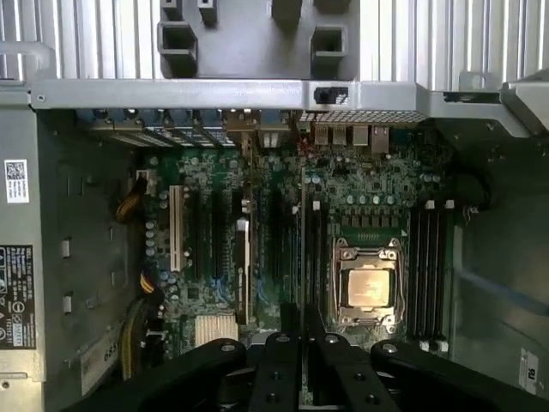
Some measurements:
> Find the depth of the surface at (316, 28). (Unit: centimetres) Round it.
around 32 centimetres
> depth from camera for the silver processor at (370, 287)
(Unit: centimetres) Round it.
around 35 centimetres
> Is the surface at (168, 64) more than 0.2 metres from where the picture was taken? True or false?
true
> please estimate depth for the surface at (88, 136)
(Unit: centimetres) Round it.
around 25 centimetres
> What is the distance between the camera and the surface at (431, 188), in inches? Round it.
around 14 inches
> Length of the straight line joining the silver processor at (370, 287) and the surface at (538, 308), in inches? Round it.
around 6 inches
